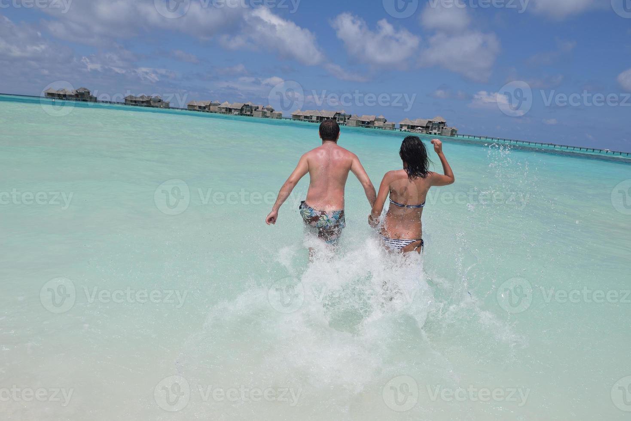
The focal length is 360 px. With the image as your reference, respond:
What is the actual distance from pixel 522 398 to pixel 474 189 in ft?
32.2

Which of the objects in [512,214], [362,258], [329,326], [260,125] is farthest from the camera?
[260,125]

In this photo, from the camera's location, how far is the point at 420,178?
359 cm

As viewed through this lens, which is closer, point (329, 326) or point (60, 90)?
point (329, 326)

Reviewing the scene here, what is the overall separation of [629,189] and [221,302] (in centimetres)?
1959

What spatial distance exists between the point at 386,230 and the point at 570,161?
121 ft

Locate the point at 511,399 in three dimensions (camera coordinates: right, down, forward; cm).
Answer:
(149, 143, 276)

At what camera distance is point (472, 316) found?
3.83m

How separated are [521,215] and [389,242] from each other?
20.5 feet

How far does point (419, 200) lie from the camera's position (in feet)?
11.9

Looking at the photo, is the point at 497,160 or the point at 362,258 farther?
the point at 497,160

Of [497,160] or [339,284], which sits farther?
[497,160]

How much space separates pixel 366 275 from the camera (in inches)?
155

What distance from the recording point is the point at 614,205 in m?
11.2

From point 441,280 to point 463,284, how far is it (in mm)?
275

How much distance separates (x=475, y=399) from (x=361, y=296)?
4.53 ft

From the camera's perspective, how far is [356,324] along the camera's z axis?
3441 millimetres

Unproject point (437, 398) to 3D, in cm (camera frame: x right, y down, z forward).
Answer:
(91, 139, 270)

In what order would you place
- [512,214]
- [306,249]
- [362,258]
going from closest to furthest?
1. [362,258]
2. [306,249]
3. [512,214]

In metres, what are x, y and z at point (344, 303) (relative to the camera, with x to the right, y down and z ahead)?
(0.30, 0.95, 3.71)

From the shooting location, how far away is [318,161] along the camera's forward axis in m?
4.06

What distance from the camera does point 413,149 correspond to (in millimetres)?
3486

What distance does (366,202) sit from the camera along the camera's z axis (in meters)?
8.32
